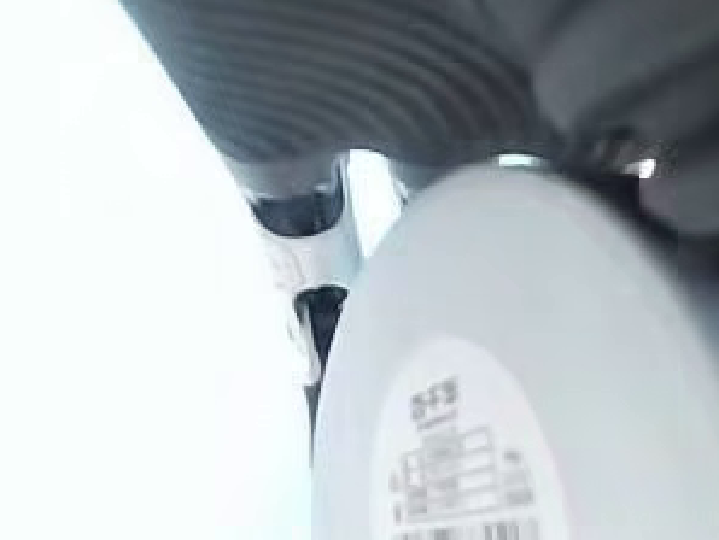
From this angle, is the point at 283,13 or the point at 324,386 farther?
the point at 324,386

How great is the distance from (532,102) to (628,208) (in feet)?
0.05

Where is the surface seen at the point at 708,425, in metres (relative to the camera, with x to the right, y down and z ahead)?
(0.026, 0.012, 0.052)

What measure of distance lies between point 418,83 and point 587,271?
27 millimetres

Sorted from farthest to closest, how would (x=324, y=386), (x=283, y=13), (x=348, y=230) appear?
1. (x=348, y=230)
2. (x=324, y=386)
3. (x=283, y=13)

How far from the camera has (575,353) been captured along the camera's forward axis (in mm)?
64

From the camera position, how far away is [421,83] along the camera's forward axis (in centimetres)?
7.7

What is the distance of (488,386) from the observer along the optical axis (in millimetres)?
78

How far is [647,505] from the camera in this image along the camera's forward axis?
0.06 meters

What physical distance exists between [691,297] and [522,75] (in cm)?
2.7

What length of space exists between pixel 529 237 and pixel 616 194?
11 mm

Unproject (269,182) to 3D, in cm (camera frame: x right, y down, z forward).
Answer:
(-1.3, -1.3, 12.1)

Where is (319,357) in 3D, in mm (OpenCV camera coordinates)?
(-9, 19, 166)

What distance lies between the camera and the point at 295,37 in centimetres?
7.9

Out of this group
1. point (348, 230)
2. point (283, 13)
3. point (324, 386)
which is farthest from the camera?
point (348, 230)

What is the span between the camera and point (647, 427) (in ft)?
0.19

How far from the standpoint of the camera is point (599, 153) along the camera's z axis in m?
0.07

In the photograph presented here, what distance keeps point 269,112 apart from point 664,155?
0.05 metres

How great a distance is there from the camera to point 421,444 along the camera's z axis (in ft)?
0.31

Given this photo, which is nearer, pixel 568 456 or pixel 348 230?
pixel 568 456

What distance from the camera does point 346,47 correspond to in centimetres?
7.7

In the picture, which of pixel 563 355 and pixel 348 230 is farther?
pixel 348 230
